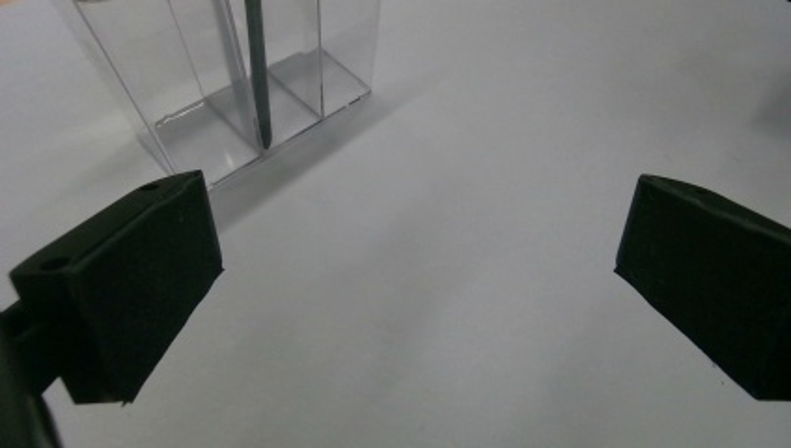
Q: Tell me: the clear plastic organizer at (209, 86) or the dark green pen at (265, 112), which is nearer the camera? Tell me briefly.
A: The clear plastic organizer, by the look of it.
